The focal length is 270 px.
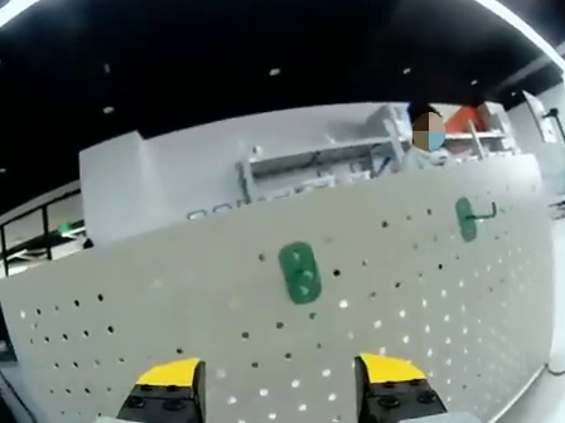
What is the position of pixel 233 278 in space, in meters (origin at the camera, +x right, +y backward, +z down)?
(-0.034, -0.182, 0.047)

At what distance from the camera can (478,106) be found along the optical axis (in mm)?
3477

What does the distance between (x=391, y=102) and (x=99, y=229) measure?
148.22 inches

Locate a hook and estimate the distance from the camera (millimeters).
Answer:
[471, 217], 226 millimeters

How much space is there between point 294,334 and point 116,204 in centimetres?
268.9

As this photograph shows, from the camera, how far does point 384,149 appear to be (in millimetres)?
2754

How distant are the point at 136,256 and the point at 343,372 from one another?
18.4 centimetres

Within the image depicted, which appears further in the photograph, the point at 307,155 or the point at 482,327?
the point at 307,155

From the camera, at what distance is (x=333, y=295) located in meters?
0.19

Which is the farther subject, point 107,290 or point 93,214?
point 93,214

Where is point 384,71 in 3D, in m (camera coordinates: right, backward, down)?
(1.151, -2.605, -1.620)

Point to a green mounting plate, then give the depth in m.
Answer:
(299, 272), 0.190 m

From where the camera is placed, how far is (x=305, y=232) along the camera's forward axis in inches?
7.68

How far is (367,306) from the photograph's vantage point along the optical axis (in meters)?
0.20

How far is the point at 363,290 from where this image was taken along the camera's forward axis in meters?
0.20

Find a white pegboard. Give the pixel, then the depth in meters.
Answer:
(196, 343), 0.170 meters

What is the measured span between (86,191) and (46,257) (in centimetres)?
153.2

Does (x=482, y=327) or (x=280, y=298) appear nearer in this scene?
(x=280, y=298)

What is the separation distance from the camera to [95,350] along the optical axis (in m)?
0.15

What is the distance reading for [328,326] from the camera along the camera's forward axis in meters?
0.19
